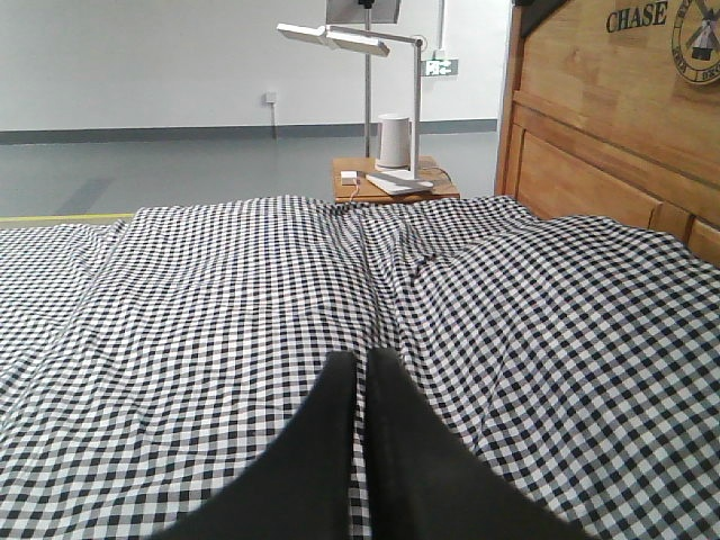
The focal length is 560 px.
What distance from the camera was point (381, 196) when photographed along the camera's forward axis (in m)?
1.73

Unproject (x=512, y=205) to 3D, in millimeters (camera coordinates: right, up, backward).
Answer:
(397, 122, -1497)

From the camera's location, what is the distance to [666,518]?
1.824 ft

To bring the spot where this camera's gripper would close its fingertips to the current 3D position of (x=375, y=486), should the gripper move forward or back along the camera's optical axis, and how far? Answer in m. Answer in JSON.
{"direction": "back", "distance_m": 0.025}

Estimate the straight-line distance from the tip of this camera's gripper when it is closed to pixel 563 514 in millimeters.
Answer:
574

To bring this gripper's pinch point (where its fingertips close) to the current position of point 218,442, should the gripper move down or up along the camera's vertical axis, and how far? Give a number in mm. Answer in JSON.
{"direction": "down", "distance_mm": 185}

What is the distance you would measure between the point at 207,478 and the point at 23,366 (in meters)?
0.52

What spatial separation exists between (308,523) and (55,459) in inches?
26.61

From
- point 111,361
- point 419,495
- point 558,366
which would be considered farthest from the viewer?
point 111,361

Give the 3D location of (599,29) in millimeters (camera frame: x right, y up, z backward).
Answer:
(440, 416, -1058)

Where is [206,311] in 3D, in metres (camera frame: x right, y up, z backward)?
(-0.259, -0.099, -0.913)

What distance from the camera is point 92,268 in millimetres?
1243

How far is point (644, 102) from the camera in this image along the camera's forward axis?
3.104ft

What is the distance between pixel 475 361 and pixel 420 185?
3.401 feet

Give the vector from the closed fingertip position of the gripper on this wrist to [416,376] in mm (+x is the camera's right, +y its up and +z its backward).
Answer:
(78, -157, -709)

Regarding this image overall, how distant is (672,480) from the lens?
570 millimetres

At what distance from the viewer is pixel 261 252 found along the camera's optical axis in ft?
3.67

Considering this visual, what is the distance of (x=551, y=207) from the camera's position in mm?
1352

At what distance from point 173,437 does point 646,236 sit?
2.313 ft

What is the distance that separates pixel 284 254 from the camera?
1103 mm

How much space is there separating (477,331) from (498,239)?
220 mm

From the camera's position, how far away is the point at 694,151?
84.0 cm

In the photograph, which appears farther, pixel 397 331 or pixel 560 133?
pixel 560 133

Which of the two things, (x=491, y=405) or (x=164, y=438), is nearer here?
(x=164, y=438)

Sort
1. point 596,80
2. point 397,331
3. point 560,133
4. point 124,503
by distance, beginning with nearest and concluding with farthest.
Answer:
point 124,503, point 397,331, point 596,80, point 560,133

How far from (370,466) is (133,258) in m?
1.16

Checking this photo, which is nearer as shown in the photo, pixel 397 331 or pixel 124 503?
pixel 124 503
